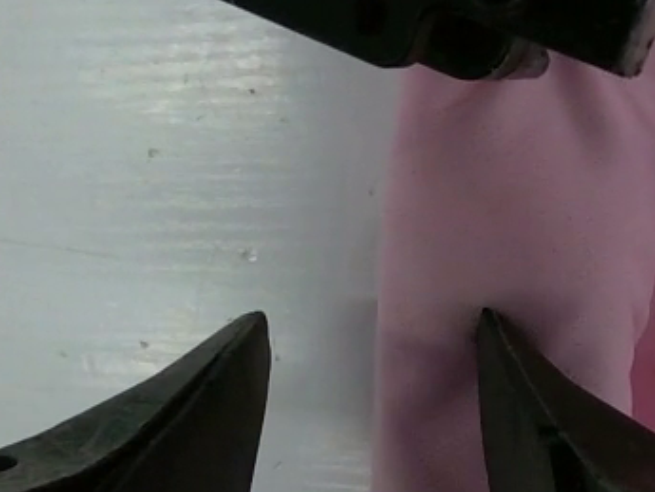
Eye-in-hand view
Question: Estimate the camera's range to point (23, 491).
A. 14.4 centimetres
B. 6.6 centimetres
Answer: B. 6.6 centimetres

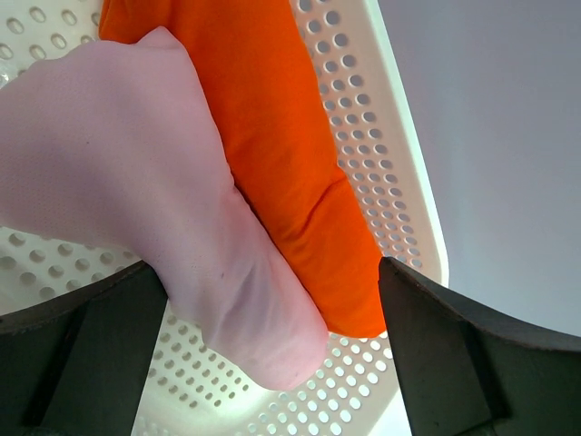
Question: Estimate the camera's range to the rolled orange t-shirt at pixel (281, 154).
A. 86.6 centimetres
B. 40.0 centimetres
C. 18.5 centimetres
Answer: C. 18.5 centimetres

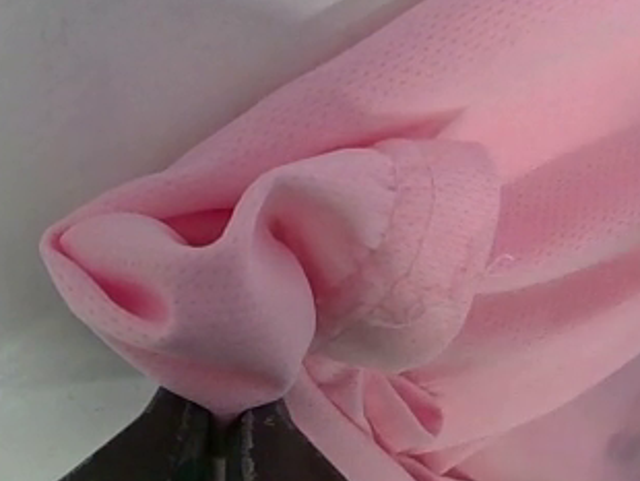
Question: Estimate the camera's range to the pink t-shirt at pixel (597, 145).
A. 32.9 centimetres
B. 7.1 centimetres
C. 15.3 centimetres
D. 3.3 centimetres
Answer: C. 15.3 centimetres

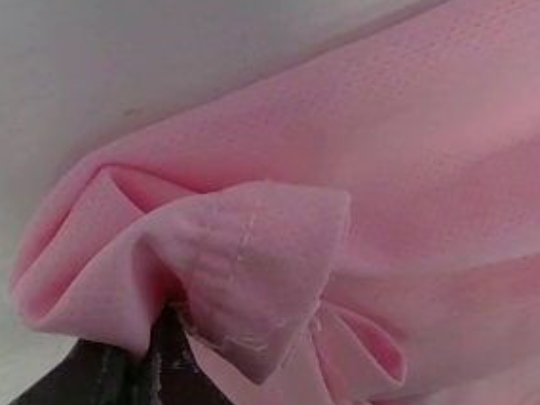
Question: Estimate the camera's range to the pink cloth at pixel (194, 253).
A. 27.0 centimetres
B. 12.7 centimetres
C. 6.0 centimetres
Answer: B. 12.7 centimetres

